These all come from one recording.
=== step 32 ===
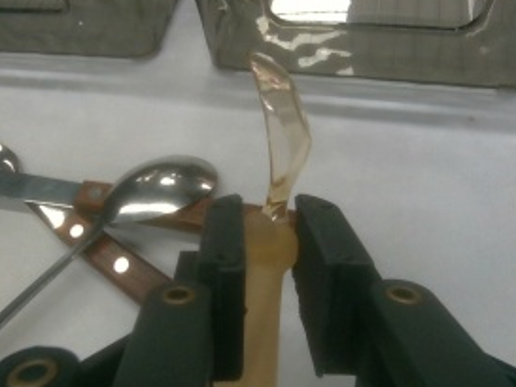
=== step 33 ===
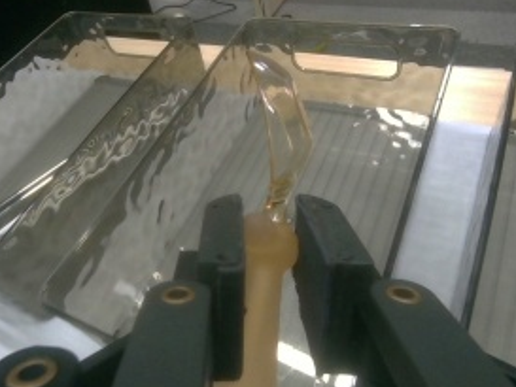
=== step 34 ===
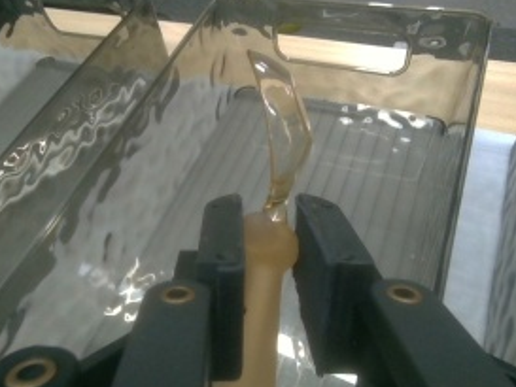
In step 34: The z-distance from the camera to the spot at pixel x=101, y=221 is 7.9 inches.
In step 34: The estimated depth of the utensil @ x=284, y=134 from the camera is 4.0 inches.
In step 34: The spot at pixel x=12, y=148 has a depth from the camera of 7.8 inches.
